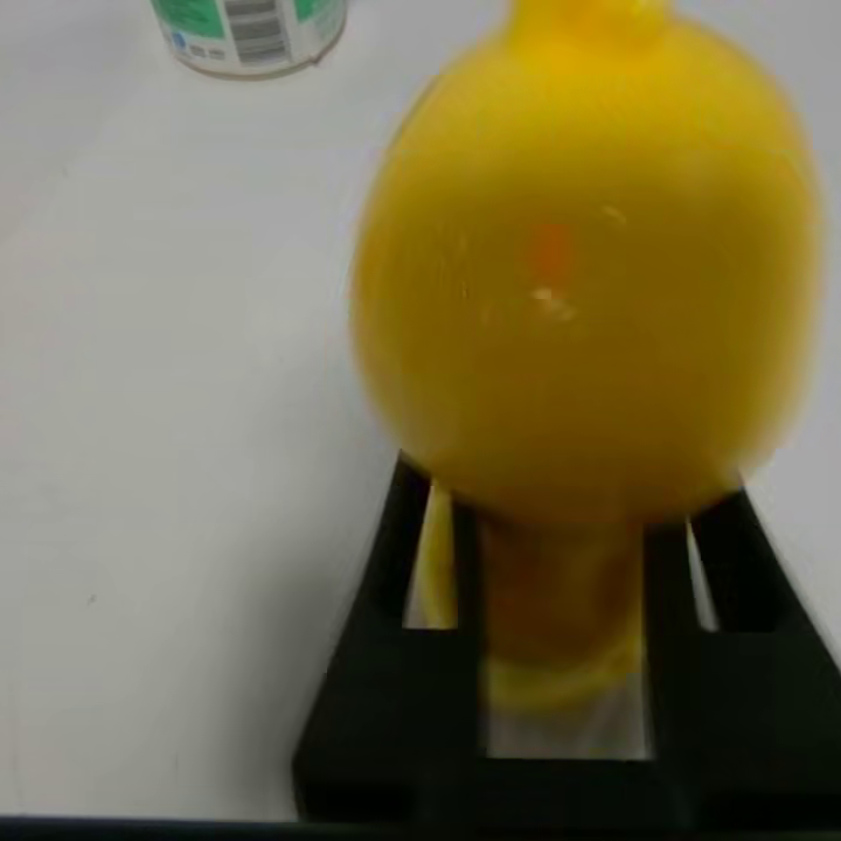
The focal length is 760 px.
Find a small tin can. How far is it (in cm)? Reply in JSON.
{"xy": [229, 36], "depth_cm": 23.7}
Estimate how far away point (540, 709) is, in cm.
14.0
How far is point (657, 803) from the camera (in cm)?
6.4
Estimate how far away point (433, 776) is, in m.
0.067
